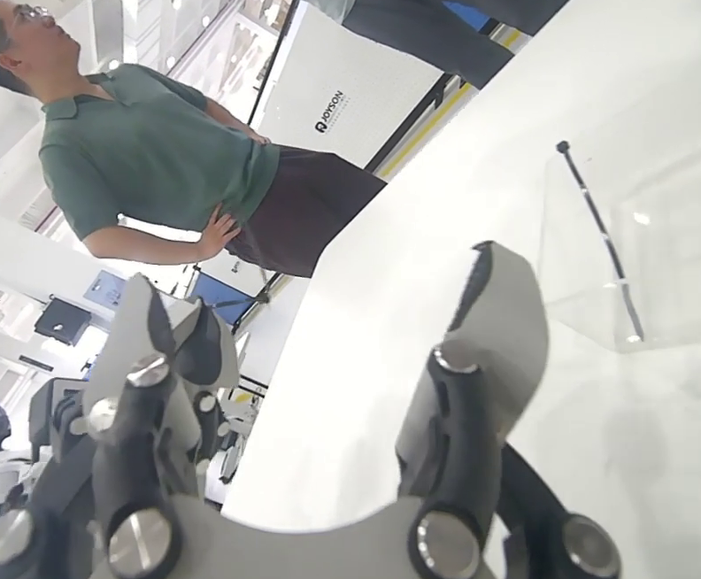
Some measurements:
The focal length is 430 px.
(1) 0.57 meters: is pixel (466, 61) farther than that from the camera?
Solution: yes
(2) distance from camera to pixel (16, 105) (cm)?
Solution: approx. 320.3 centimeters
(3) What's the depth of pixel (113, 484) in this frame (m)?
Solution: approx. 0.063 meters
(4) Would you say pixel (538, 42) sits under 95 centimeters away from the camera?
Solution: yes
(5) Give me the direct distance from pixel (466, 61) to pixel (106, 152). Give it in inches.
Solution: approx. 38.6 inches
